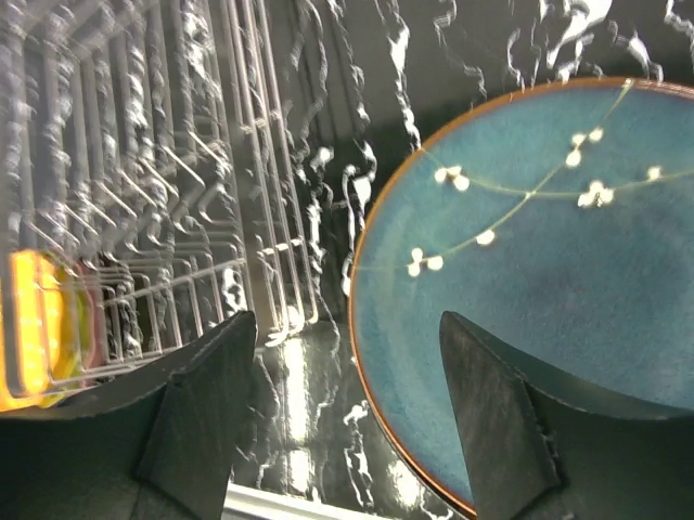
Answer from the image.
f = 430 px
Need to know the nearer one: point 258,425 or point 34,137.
Comparing point 258,425 with point 34,137, the nearer to the camera is point 258,425.
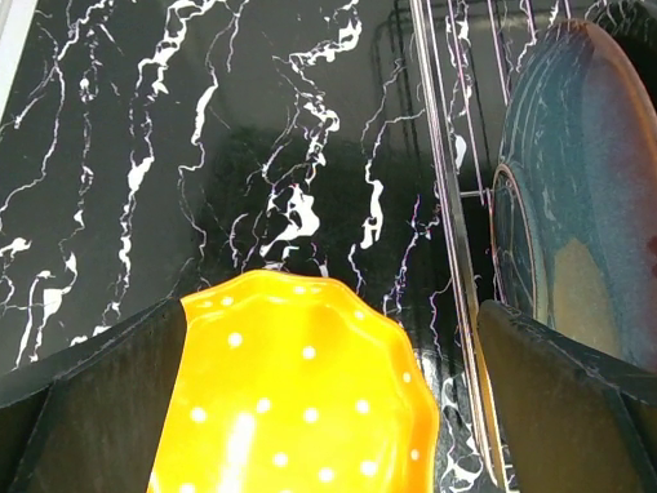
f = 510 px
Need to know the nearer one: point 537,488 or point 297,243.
Comparing point 537,488 with point 297,243, the nearer to the camera is point 537,488.
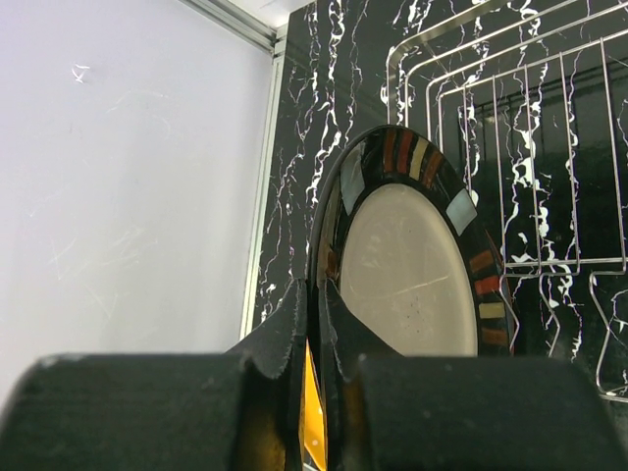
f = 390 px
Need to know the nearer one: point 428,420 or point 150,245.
Comparing point 428,420 with point 150,245, the nearer to the camera is point 428,420.
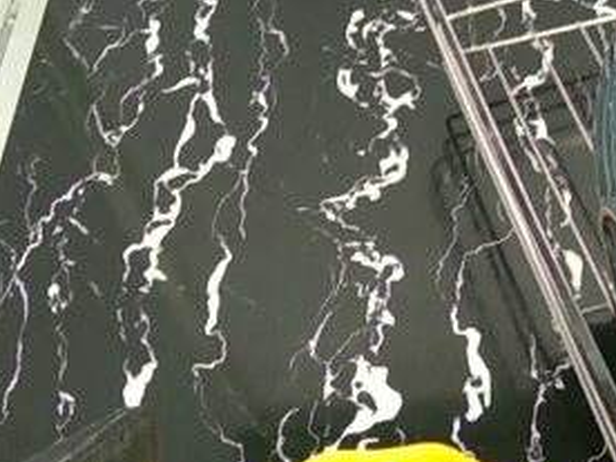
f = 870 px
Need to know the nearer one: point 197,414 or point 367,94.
Comparing point 197,414 with point 367,94, the nearer to the camera is point 197,414.
